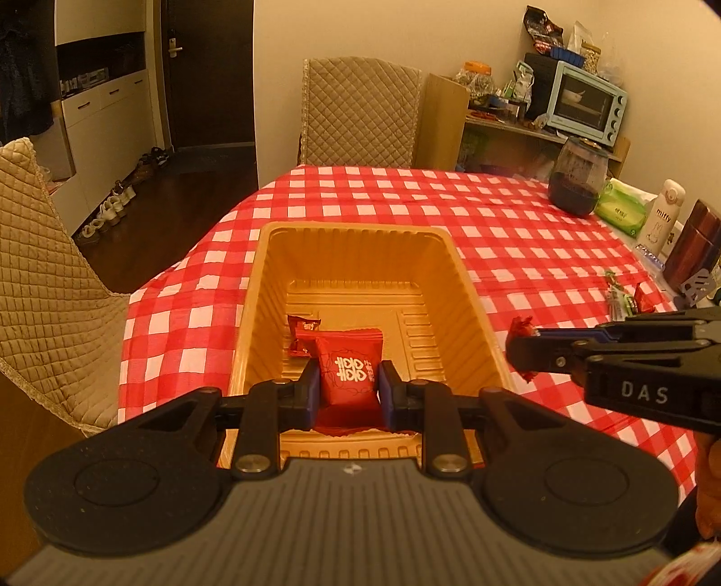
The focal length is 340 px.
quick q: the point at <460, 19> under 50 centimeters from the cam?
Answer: no
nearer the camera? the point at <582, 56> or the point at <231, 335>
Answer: the point at <231, 335>
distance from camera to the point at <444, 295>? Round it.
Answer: 35 centimeters
